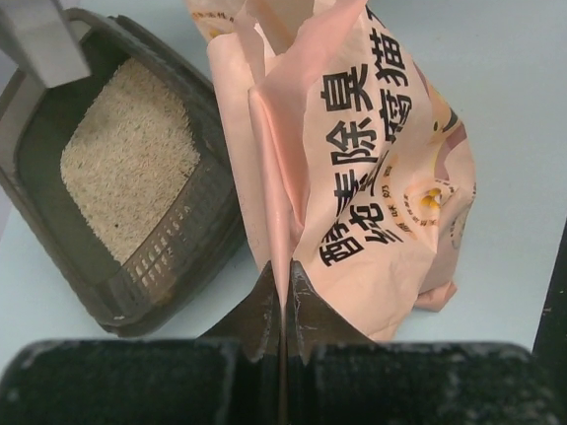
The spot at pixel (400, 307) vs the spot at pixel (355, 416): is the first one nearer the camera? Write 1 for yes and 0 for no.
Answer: 0
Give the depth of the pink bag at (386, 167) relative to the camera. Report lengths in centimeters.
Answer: Somewhere near 19.4 centimeters.
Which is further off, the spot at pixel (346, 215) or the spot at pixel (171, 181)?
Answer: I think the spot at pixel (171, 181).
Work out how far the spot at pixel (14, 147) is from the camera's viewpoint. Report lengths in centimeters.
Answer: That's 48.8 centimeters.
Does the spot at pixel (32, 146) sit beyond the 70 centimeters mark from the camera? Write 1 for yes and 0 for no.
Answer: 0
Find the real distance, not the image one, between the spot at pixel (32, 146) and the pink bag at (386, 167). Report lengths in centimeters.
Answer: That's roughly 50.3 centimeters.
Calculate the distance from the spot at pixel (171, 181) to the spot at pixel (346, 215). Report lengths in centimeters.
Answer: Straight line: 33.3 centimeters.
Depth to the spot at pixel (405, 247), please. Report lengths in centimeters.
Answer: Roughly 20.2 centimeters.
